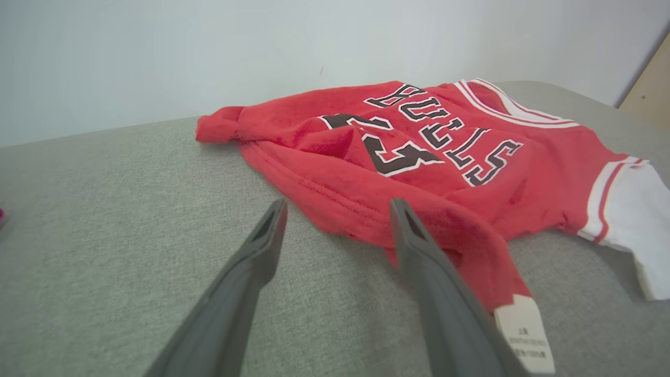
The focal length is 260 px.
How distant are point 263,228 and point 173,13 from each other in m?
0.455

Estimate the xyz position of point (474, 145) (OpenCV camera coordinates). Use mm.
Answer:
(128, -52, 231)

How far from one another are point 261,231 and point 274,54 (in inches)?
18.05

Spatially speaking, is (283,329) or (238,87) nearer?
(283,329)

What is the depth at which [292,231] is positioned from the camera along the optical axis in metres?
0.166

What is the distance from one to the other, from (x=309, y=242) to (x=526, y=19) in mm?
788

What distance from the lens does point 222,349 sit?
0.057 metres

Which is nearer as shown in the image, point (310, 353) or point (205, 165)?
point (310, 353)

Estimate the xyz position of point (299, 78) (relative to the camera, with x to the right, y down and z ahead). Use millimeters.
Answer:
(-71, -239, 487)

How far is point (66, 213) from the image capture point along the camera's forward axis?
0.169 metres

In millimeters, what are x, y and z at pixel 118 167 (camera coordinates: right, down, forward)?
(-190, -30, 213)

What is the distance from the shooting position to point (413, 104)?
27.2 cm

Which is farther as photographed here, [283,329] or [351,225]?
[351,225]

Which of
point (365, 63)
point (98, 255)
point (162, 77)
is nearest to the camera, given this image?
point (98, 255)

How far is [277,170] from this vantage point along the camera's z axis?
0.192 metres

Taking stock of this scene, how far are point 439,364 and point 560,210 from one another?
0.183 m

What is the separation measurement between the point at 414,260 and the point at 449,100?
27.4cm

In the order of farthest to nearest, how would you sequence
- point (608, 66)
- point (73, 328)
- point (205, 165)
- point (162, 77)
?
point (608, 66) > point (162, 77) > point (205, 165) > point (73, 328)

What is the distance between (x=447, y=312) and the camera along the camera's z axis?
0.211 feet

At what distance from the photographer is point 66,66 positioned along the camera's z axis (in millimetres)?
351

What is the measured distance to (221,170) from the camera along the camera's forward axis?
0.691ft

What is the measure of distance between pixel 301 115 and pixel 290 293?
0.170m

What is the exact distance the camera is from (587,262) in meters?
0.164
